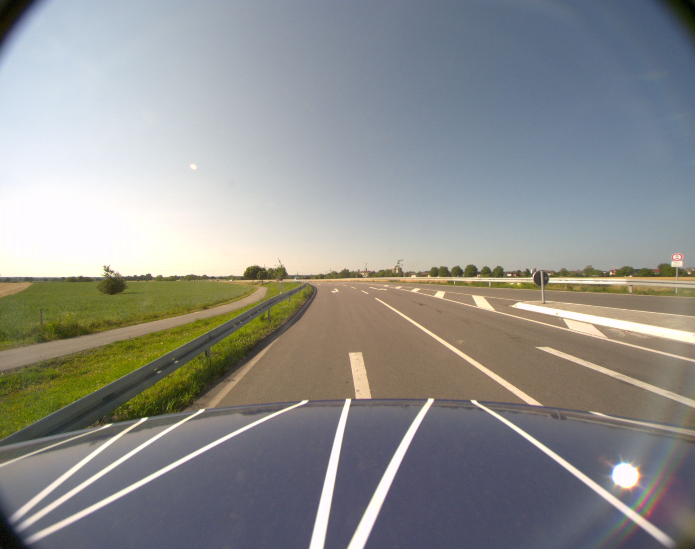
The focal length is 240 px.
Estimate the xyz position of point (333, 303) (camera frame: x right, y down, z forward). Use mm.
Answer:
(-865, 1446, 13748)

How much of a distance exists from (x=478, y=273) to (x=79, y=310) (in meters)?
49.8

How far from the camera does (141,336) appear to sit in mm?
10791

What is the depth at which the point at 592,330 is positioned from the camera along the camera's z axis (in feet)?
20.4

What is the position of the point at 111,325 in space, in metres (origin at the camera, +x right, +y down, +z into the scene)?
(-13.14, 2.65, 13.54)

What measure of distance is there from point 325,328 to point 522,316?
659cm

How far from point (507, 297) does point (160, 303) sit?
99.0 feet

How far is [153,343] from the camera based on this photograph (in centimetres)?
943

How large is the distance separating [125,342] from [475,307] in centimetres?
1418

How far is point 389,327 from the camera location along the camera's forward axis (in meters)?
7.42

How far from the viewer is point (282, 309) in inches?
440

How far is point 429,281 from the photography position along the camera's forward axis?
28.0 m

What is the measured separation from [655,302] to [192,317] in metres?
25.0

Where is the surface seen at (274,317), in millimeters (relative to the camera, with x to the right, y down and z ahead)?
(-2828, 1536, 9296)

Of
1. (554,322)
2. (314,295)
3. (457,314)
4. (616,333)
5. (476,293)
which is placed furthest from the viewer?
(314,295)

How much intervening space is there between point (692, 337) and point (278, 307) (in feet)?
39.6

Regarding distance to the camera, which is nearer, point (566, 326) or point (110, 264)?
point (566, 326)

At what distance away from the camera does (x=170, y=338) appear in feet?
34.4

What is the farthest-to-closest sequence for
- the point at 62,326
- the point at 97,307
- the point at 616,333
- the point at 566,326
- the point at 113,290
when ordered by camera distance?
1. the point at 113,290
2. the point at 97,307
3. the point at 62,326
4. the point at 566,326
5. the point at 616,333

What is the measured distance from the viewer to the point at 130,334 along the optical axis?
11.4 meters

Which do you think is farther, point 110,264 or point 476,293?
point 110,264

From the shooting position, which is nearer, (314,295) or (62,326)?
(62,326)

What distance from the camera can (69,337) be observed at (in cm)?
1050
